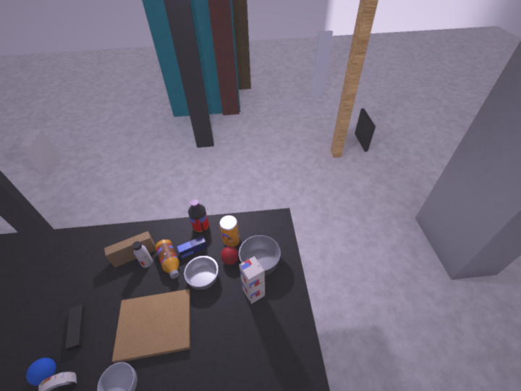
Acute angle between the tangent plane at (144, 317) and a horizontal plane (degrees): 0
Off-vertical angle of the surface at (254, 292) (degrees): 0
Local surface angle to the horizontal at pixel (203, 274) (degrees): 0
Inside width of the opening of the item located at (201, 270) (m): 0.11
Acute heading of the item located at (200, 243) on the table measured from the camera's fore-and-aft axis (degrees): 64
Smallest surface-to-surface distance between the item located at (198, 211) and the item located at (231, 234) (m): 0.08
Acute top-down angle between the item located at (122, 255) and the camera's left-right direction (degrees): 28
